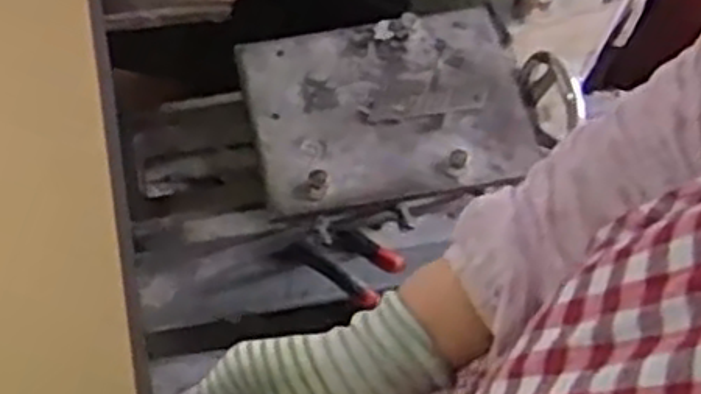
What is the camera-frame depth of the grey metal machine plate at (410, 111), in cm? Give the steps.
Edges: (254, 136), (520, 87)
Real size parallel to the image plane ≈ 19.7 cm
Apparent size = √((520 − 254)² + (136 − 87)²) = 270 px
Focal length ≈ 980 px
Distance = focal length × real size / apparent size = 980 × 19.7 / 270 = 71.5 cm
